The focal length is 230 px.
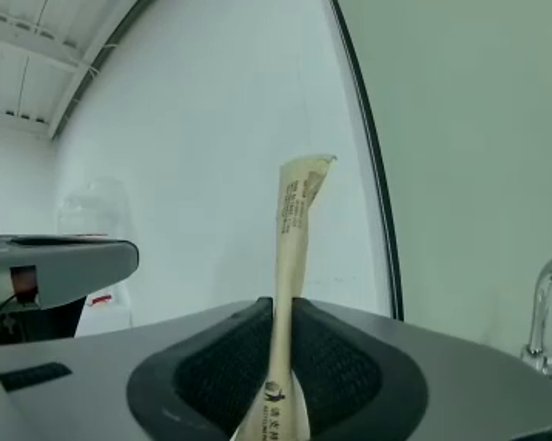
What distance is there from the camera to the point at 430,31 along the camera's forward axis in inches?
16.55

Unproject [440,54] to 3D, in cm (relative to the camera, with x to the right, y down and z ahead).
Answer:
(41.9, -40.3, 41.8)

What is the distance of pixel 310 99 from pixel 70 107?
111.45 inches

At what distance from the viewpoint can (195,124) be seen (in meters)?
0.663

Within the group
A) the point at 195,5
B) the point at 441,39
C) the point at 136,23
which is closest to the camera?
the point at 441,39

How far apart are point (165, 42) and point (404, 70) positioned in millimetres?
1026

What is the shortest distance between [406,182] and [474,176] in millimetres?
153

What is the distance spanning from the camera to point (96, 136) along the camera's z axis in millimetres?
1241

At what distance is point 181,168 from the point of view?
689mm

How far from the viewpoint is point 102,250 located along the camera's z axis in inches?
4.86

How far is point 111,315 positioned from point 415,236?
1.075 m

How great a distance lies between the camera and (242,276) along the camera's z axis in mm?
549

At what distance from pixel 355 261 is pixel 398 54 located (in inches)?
21.25

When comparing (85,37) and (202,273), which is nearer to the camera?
(202,273)

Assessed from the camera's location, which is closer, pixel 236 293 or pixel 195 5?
pixel 236 293

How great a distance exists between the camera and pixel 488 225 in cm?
39.3

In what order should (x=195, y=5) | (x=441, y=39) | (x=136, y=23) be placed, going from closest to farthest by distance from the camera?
(x=441, y=39), (x=195, y=5), (x=136, y=23)

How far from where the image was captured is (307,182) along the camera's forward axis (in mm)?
126

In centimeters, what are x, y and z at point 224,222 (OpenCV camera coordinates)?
(-13.0, 0.7, 58.2)

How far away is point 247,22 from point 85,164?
4.862 ft

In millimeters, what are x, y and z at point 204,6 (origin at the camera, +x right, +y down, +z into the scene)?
(-305, -862, 694)

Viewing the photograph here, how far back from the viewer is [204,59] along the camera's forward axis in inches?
26.02

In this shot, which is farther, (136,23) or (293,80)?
(136,23)
